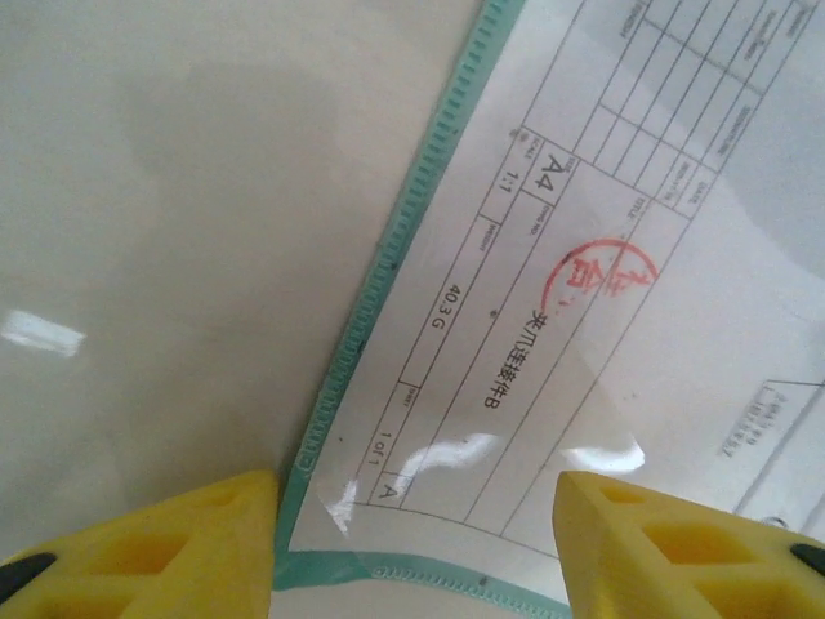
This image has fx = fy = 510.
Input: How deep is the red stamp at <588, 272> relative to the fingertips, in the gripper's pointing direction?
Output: Around 3.1 cm.
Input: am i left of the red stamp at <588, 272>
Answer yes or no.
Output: Yes.
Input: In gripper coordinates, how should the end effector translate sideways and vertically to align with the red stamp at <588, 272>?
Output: Right 3.5 cm and up 3.2 cm.
